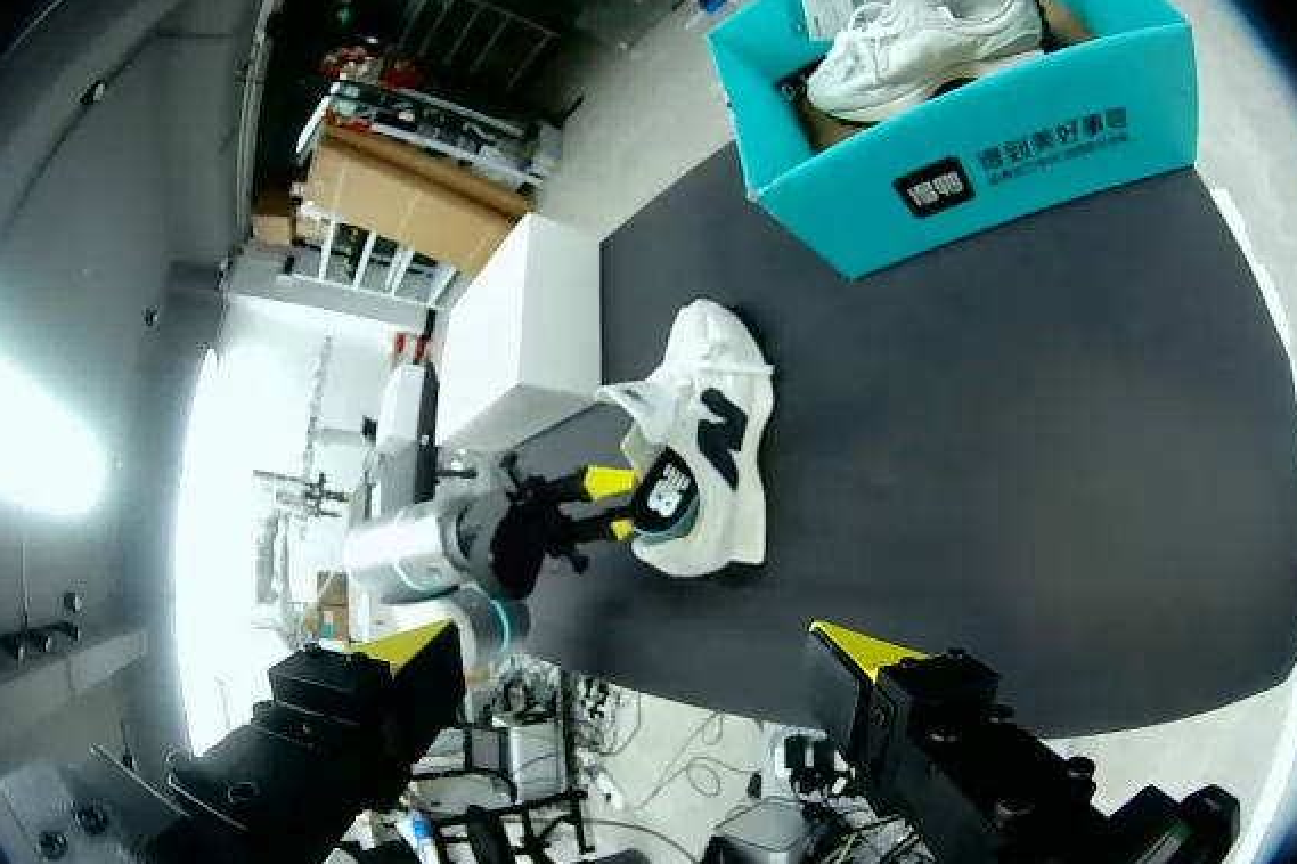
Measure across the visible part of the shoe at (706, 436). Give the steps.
Actual size ≈ 14.3 cm
Edges: (624, 456), (766, 423)
Size in pixels = √((766 − 624)² + (456 − 423)²) = 146 px
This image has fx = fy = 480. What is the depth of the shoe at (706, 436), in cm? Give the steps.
Depth = focal length × actual size ÷ size in pixels = 480 × 14.3 ÷ 146 = 47.0 cm
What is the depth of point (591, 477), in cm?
42.7
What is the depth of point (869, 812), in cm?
80.9
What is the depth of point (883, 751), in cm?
6.7
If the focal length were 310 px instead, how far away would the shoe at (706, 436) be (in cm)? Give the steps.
Depth = focal length × actual size ÷ size in pixels = 310 × 14.3 ÷ 146 = 30.4 cm
